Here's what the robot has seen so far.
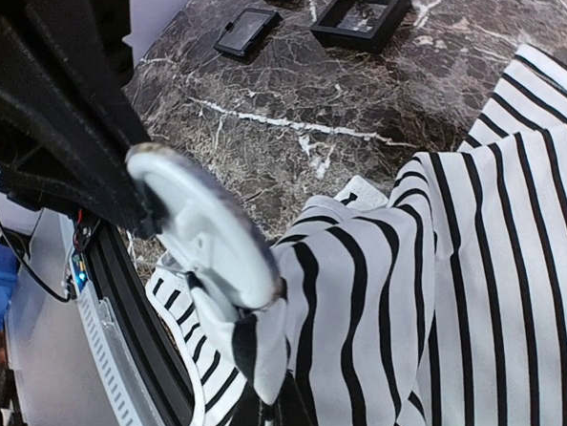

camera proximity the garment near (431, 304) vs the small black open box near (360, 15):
garment
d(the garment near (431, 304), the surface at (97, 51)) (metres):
0.155
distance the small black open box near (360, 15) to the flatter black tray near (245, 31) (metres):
0.139
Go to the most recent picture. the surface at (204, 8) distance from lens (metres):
0.454
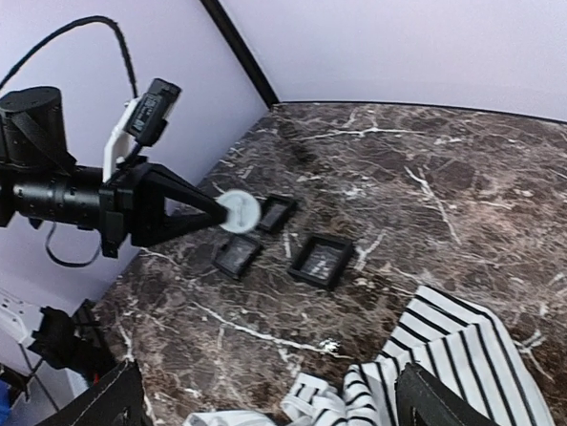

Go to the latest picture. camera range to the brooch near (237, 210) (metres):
0.280
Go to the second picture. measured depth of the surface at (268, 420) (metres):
0.307
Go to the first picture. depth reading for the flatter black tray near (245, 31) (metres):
0.337
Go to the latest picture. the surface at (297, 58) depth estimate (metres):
0.724
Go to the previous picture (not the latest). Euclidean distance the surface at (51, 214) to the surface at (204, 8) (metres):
0.485
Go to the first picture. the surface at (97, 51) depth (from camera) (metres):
0.062
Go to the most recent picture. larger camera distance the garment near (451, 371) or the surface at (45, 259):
surface at (45, 259)
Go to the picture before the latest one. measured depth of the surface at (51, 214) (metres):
0.538
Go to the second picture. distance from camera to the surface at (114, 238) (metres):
0.233
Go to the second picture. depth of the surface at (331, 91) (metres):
0.736
